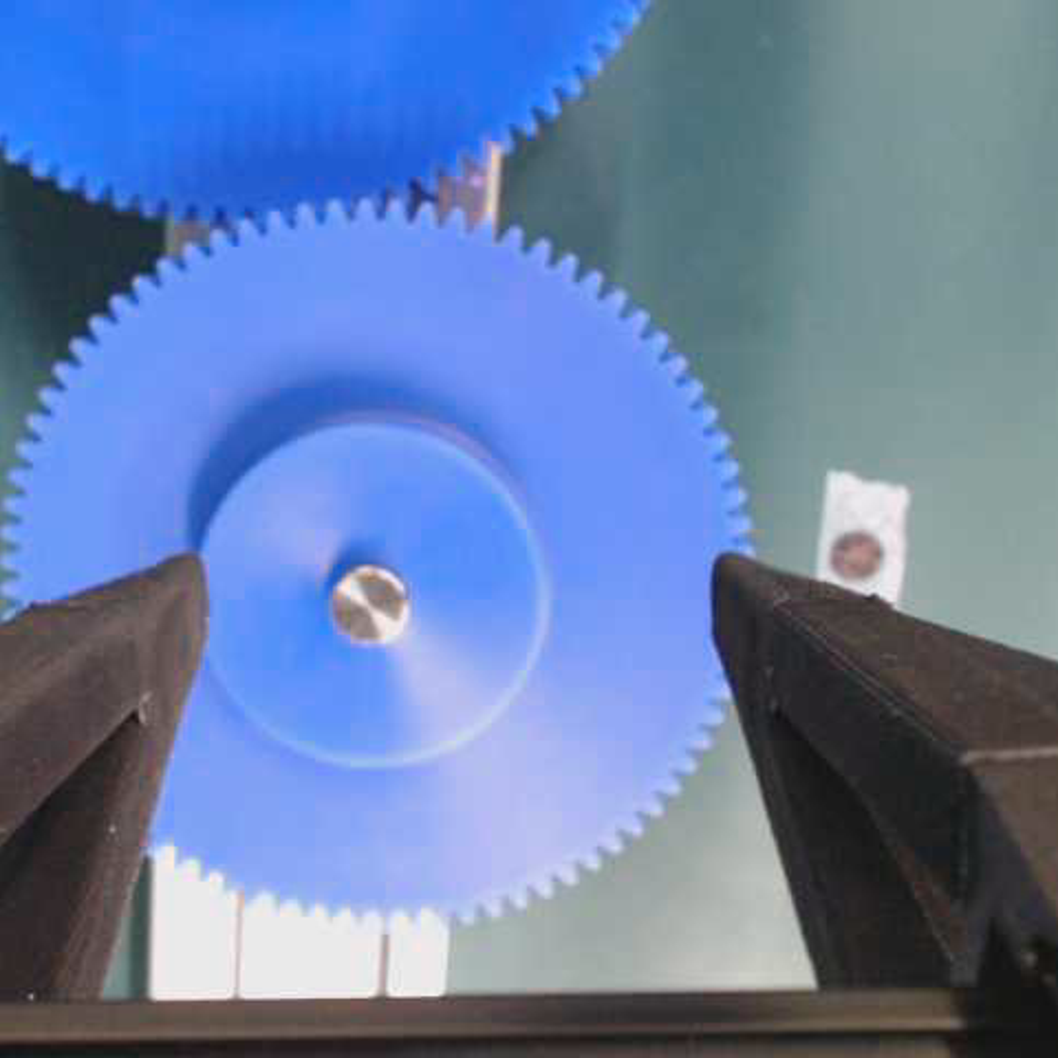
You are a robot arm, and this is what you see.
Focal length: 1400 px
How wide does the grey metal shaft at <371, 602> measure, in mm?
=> about 10 millimeters
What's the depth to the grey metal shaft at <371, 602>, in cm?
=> about 19 centimeters
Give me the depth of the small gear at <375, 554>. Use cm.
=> about 19 centimeters
